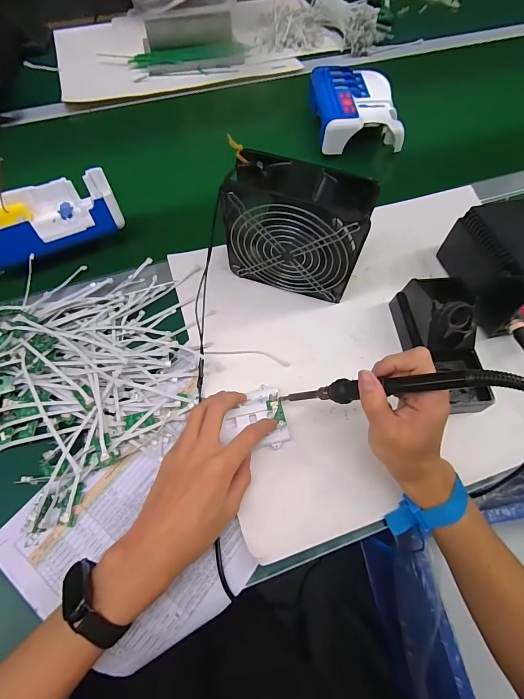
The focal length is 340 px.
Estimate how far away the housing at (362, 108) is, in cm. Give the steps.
Edge pixels: (311, 111), (397, 111)
Actual size ≈ 14.7 cm
Apparent size = 397 - 311 = 86 px
Depth = focal length × actual size / apparent size = 340 × 14.7 / 86 = 58.1 cm
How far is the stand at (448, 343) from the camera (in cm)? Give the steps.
Edge pixels: (425, 279), (455, 414)
Actual size ≈ 15.4 cm
Apparent size = √((455 - 425)² + (414 - 279)²) = 138 px
Depth = focal length × actual size / apparent size = 340 × 15.4 / 138 = 37.9 cm
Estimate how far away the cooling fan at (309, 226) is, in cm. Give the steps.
Edge pixels: (219, 190), (370, 230)
Actual size ≈ 18.2 cm
Apparent size = √((370 - 219)² + (230 - 190)²) = 156 px
Depth = focal length × actual size / apparent size = 340 × 18.2 / 156 = 39.7 cm
